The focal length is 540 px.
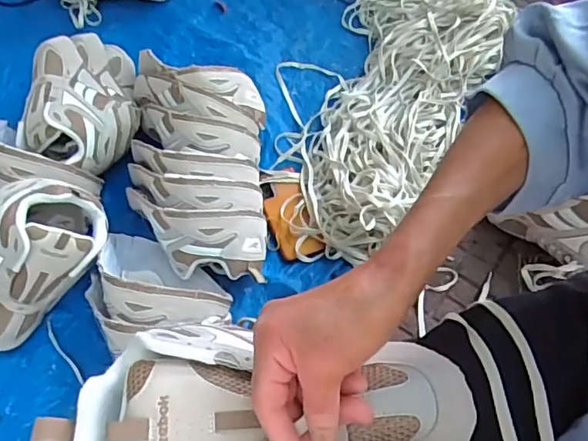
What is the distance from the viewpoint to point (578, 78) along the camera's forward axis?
318 millimetres

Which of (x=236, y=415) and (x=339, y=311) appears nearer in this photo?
(x=339, y=311)

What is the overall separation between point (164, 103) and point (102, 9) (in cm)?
38.9

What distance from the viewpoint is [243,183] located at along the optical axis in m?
0.747

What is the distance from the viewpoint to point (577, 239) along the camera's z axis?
710 millimetres

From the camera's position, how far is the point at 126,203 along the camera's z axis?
2.758 feet

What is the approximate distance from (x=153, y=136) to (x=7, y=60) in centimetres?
36.8

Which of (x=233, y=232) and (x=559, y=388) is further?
(x=233, y=232)

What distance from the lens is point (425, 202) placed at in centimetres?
31.0

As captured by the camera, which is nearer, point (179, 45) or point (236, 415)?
point (236, 415)

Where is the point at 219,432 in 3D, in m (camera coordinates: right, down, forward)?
(-0.043, 0.121, 0.307)

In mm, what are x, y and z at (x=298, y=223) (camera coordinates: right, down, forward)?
(7, 5, 820)

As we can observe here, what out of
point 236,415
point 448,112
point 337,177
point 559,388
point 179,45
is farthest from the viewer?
point 179,45

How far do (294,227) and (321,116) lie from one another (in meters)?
0.230

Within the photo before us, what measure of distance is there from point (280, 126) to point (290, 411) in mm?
692

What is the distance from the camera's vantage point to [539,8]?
0.340 m

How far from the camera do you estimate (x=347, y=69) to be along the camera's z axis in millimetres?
1014

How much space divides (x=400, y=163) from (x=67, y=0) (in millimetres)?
736

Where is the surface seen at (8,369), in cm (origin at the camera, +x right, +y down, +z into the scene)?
(-39.1, 20.4, 73.8)

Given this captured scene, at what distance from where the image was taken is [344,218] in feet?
2.583

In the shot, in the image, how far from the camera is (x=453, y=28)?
91.9cm

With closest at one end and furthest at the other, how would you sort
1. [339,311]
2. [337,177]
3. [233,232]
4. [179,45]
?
1. [339,311]
2. [233,232]
3. [337,177]
4. [179,45]

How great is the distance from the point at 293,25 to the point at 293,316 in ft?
2.899
